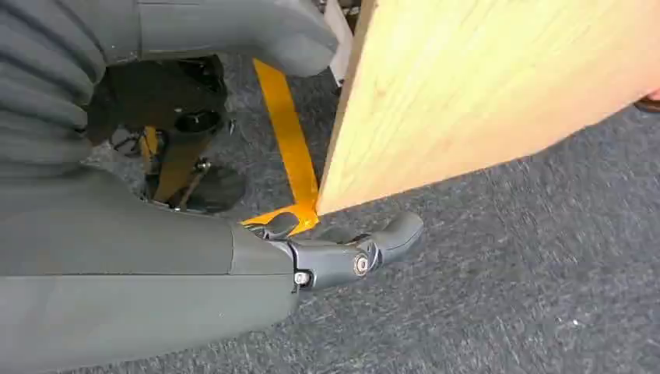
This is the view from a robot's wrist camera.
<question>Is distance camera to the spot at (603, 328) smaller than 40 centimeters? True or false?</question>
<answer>false</answer>
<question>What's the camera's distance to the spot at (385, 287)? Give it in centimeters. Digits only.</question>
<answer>73.7</answer>
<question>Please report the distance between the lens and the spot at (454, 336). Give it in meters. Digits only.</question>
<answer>0.738</answer>
